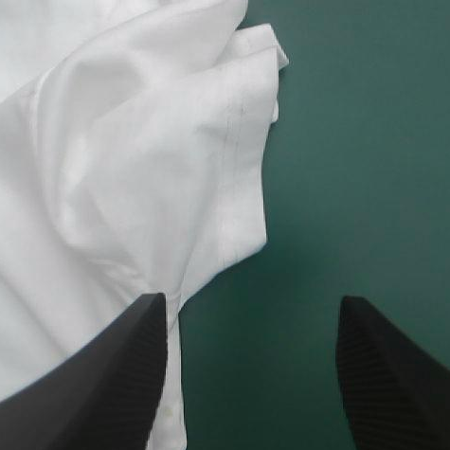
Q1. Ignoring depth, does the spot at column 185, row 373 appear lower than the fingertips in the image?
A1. Yes.

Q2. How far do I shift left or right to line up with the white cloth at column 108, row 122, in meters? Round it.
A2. 0.07 meters left or so.

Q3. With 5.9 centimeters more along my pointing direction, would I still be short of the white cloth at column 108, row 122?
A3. Yes

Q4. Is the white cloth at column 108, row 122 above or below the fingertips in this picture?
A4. The white cloth at column 108, row 122 appears above the fingertips in the picture.

